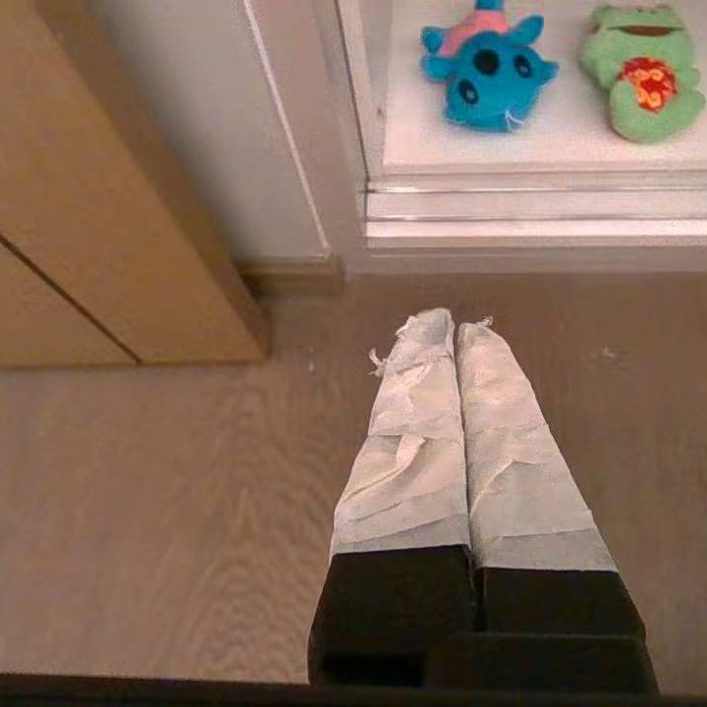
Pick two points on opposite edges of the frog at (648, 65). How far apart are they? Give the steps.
Physical size ~ 10.9 cm
Edges: (603, 88), (692, 43)
Apparent size = sqrt((692 - 603)**2 + (88 - 43)**2) = 100 px
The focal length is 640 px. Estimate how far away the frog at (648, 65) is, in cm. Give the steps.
Depth = focal length * physical size / apparent size = 640 * 10.9 / 100 = 69.8 cm
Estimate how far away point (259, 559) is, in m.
0.667
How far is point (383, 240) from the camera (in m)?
0.742
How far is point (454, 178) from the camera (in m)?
0.754
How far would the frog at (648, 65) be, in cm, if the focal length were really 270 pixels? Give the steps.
Depth = focal length * physical size / apparent size = 270 * 10.9 / 100 = 29.4 cm
